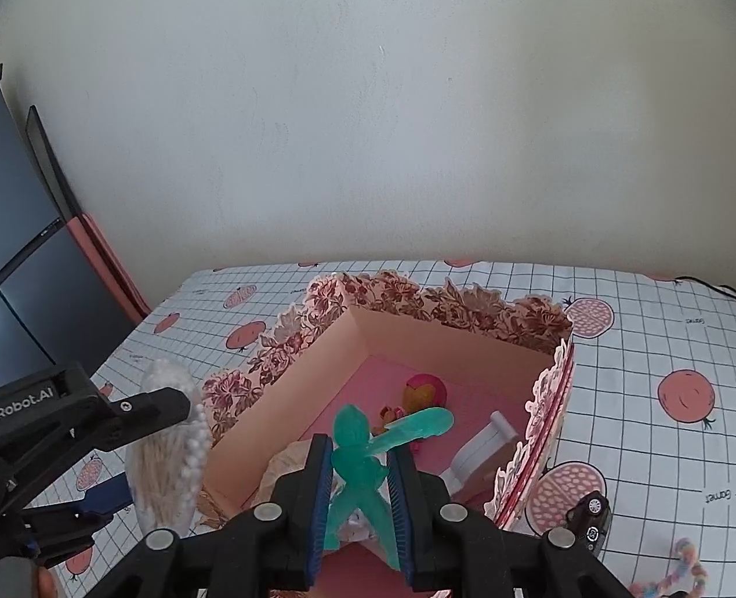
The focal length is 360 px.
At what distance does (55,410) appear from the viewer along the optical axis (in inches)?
3.00

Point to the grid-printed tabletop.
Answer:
(698,348)

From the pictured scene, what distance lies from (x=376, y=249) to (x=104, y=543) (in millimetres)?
636

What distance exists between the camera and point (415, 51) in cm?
39.5

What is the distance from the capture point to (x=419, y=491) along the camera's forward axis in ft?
0.263

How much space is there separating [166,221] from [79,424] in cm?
101.3

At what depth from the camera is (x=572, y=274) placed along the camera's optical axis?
411mm

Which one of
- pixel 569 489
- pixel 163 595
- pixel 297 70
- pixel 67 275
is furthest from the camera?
pixel 67 275

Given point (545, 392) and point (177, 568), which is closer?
point (177, 568)

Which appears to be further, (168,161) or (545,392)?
(168,161)

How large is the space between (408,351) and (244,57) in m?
0.565

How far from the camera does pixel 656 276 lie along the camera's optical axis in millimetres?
355

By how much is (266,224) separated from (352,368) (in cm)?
47.6

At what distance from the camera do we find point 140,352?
625mm

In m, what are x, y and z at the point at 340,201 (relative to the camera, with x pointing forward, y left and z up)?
(0.618, 0.048, 0.174)

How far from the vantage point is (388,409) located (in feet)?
1.042

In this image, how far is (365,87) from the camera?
461mm

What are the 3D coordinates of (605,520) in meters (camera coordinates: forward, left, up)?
(0.165, -0.163, -0.139)
